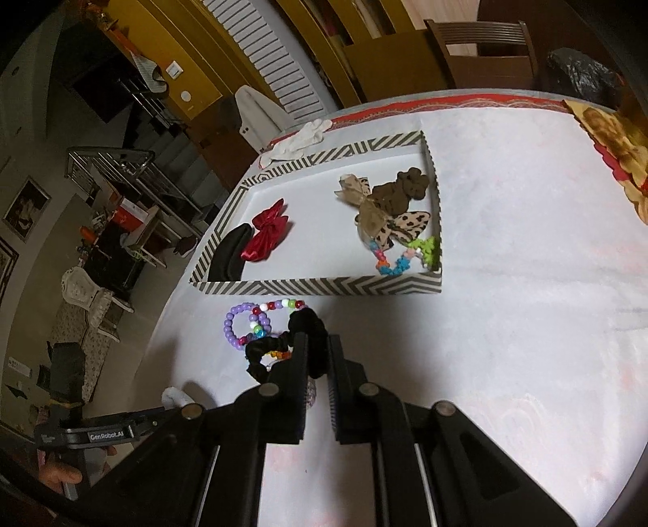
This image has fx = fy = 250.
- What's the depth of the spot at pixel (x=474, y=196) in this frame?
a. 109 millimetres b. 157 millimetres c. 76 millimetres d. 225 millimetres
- d
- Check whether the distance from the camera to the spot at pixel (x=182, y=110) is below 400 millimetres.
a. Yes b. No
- b
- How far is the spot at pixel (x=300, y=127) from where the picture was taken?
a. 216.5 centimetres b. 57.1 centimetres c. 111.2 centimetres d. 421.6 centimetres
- b
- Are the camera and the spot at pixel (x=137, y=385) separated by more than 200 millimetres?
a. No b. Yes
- b
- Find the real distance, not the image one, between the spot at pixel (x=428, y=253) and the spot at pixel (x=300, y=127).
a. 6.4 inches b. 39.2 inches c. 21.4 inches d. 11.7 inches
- c
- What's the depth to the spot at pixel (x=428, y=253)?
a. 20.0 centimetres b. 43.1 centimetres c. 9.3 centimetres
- a
